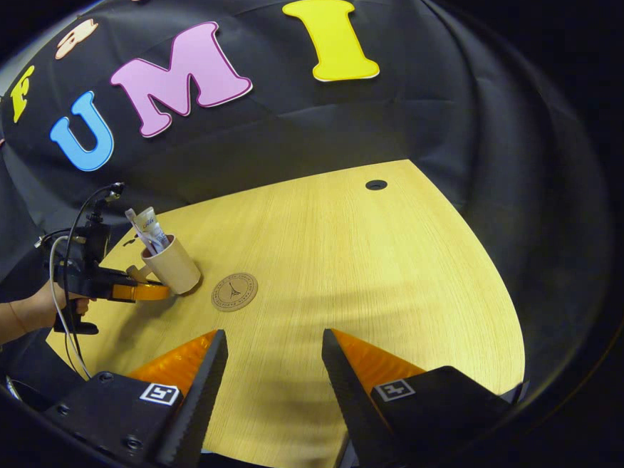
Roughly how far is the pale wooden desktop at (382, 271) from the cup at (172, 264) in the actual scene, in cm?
33.8 centimetres
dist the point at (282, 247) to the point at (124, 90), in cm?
70.6 centimetres
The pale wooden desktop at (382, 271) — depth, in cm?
32.3 centimetres
